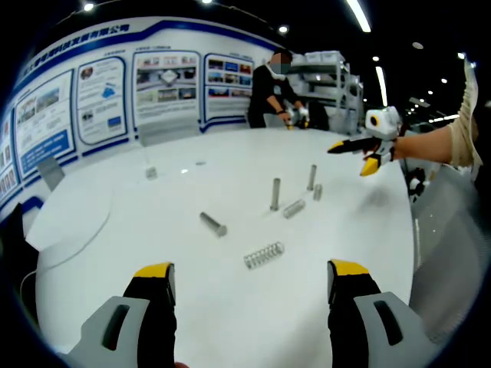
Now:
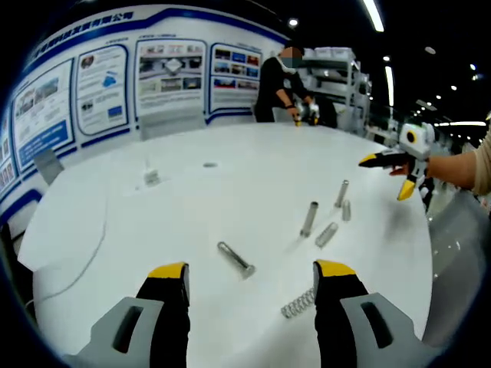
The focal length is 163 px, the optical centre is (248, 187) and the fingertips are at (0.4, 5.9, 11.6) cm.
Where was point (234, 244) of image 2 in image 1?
[212, 213]
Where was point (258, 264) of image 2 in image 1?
[231, 227]
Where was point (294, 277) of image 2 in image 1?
[260, 237]
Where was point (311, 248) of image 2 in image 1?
[279, 218]
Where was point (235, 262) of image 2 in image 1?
[212, 225]
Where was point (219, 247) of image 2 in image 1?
[201, 216]
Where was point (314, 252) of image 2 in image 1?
[281, 221]
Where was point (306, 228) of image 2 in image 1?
[274, 204]
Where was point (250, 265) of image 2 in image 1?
[223, 225]
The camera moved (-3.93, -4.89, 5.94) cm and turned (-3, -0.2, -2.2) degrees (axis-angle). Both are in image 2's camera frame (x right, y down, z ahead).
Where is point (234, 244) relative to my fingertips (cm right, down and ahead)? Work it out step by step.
Same point in image 1: (212, 213)
Lens distortion: small
Without the rotation = (212, 213) rotated by (3, 0.2, 2.2) degrees = (212, 203)
Parallax in y = 203 − 244 = -41 px
Pixels from centre = 203 − 187 = 16 px
Depth = (focal length × move down − pixels from centre × move ahead) / parallax = (163 × (-4.89) − 16 × 5.94) / (-41) = (-797.07 − 95.04) / (-41) = -892.11 / (-41) = 21.8 cm
Right of the camera ≈ -1.9 cm
Down from the camera ≈ 8.0 cm
Offset = (right, down, depth) − fingertips = (-1.9, 8.0, 21.8) − (0.4, 5.9, 11.6) = (-2.3, 2.1, 10.2) cm
Would the fingertips close on that exact spot? no
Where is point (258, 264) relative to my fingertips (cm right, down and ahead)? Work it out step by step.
Same point in image 1: (231, 227)
Lens distortion: too large to triangulate
Depth by eye ≈ 18.8 cm
Right of the camera ≈ 1.3 cm
Down from the camera ≈ 9.7 cm
Offset = (right, down, depth) − fingertips = (1.3, 9.7, 18.8) − (0.4, 5.9, 11.6) = (0.9, 3.8, 7.2) cm
Would the fingertips close on that exact spot? no
